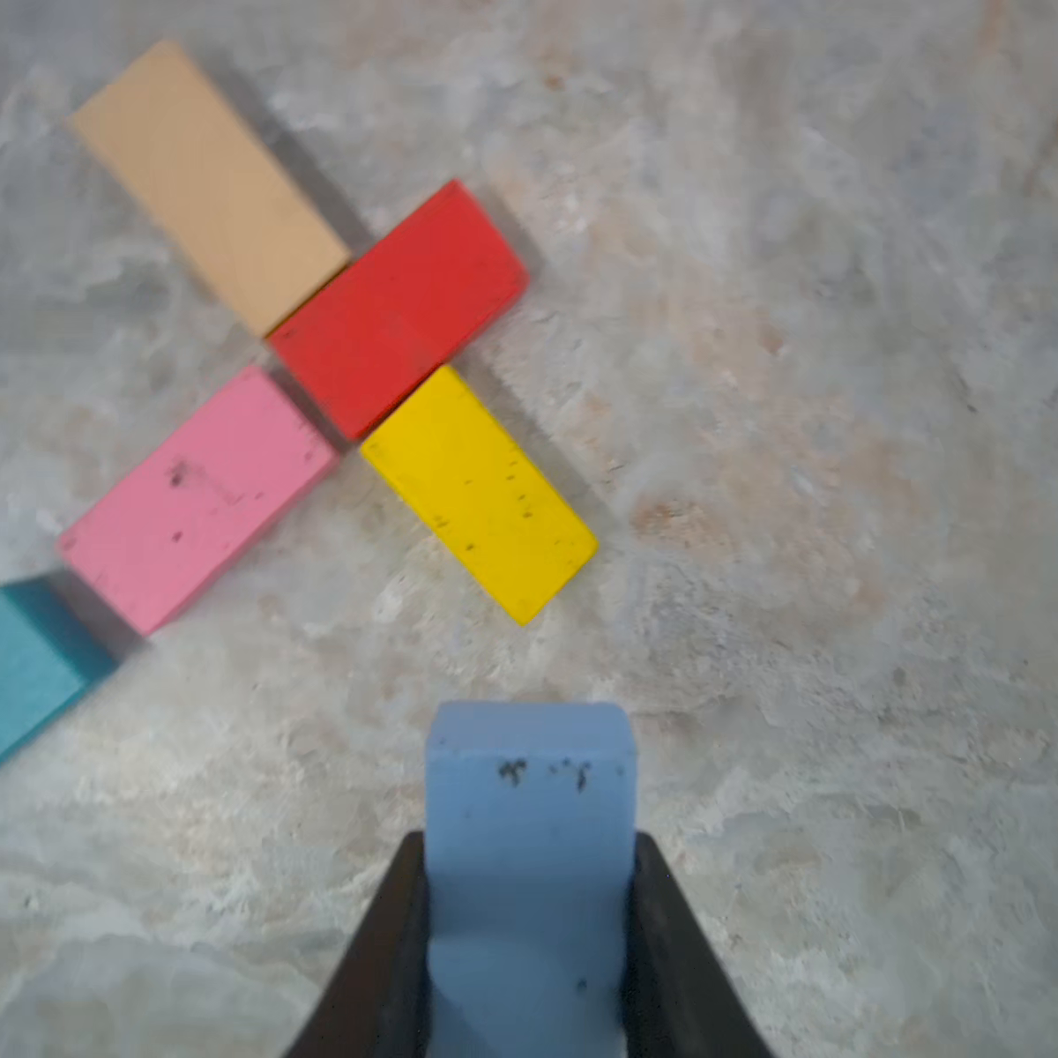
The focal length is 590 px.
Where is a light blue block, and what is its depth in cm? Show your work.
Pixel: (528, 769)
Edge pixels: (427, 879), (629, 881)
Apparent size = sqrt((629 - 427)^2 + (881 - 879)^2) = 202 px
Real size ≈ 2.8 cm
Depth = focal length * real size / apparent size = 590 * 2.8 / 202 = 8.2 cm
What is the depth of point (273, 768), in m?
0.164
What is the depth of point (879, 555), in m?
0.195
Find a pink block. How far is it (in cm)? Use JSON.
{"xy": [175, 523], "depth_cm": 14.2}
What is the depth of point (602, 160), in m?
0.170
